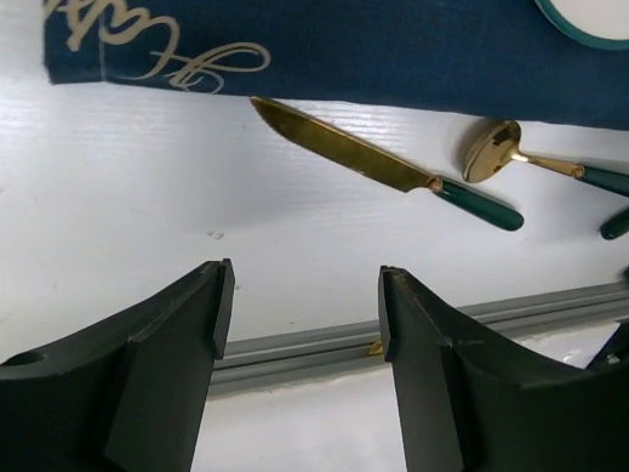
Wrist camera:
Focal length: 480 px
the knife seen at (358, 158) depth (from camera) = 9 inches
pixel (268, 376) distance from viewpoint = 13 inches
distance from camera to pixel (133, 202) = 8 inches
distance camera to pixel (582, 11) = 8 inches
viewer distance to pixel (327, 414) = 15 inches
